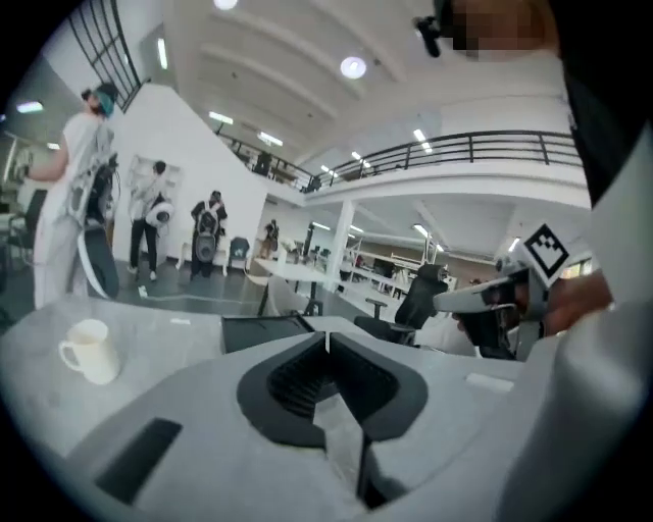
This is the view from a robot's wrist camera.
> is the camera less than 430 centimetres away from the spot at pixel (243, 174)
yep
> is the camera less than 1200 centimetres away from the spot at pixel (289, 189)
yep
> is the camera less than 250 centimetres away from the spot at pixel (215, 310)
yep
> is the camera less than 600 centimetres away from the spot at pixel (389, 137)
yep
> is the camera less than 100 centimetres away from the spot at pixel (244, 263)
nope
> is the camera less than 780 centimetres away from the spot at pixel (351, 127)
yep
